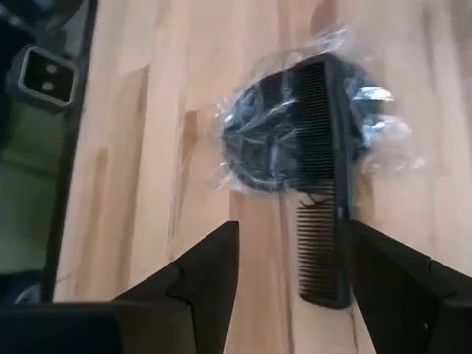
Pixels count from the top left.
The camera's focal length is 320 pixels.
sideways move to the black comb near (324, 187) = 0.019 metres to the right.
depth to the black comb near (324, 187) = 0.161 metres.
